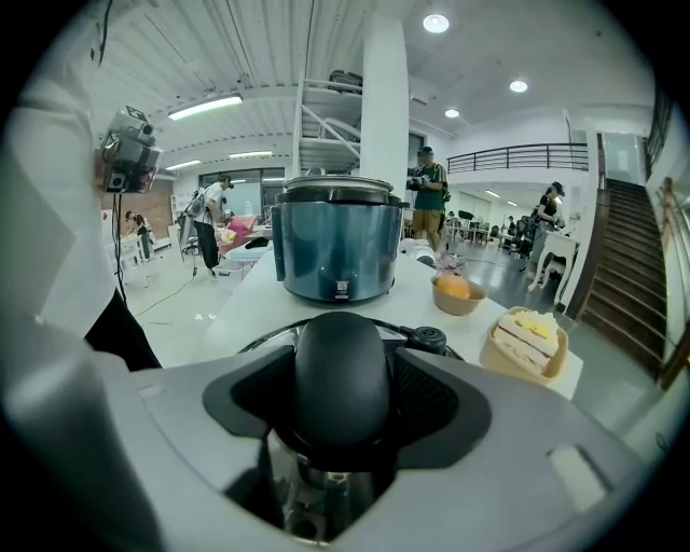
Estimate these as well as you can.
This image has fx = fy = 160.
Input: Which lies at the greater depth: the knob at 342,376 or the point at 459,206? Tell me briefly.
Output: The point at 459,206.
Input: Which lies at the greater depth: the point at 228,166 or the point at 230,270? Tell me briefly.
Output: The point at 228,166.
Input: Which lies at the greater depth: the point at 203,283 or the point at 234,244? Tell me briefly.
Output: The point at 234,244.
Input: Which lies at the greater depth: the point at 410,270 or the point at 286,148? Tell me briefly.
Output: The point at 286,148.
